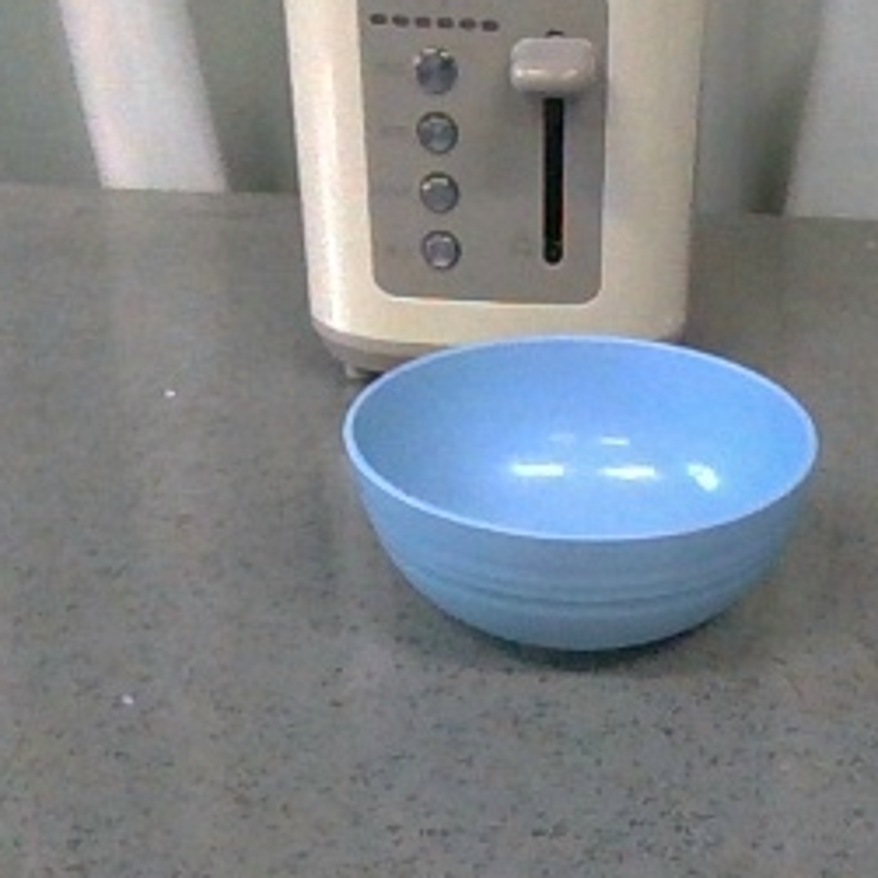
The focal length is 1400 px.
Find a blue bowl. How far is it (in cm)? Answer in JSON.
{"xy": [578, 491], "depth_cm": 45.9}
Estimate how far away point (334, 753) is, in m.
0.358
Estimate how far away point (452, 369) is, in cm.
44.1
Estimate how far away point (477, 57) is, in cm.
47.4
